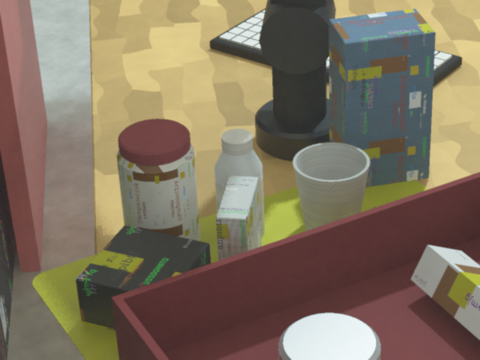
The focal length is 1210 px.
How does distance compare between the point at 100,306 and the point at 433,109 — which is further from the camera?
the point at 433,109

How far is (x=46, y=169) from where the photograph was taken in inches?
116.20

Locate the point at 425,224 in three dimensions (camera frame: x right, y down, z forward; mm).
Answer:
(175, 42, 1138)

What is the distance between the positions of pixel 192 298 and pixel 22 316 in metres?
1.48

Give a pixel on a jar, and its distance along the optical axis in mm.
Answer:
(159, 178), 1117 mm

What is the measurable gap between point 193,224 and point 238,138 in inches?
3.71

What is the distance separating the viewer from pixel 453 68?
4.910 ft

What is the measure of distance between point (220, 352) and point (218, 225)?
4.55 inches

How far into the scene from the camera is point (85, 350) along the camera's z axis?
3.499ft

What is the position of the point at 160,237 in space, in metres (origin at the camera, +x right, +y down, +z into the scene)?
(-0.074, 0.054, 1.125)

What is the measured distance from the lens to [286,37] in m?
1.26

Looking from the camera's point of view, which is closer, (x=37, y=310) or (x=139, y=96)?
(x=139, y=96)

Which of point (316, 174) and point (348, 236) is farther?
point (316, 174)

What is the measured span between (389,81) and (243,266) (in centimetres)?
28.3

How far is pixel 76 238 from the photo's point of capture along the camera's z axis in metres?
2.69

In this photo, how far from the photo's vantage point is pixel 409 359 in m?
1.03

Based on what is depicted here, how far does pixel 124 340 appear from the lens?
100.9cm

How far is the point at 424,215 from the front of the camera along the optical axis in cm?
113.2
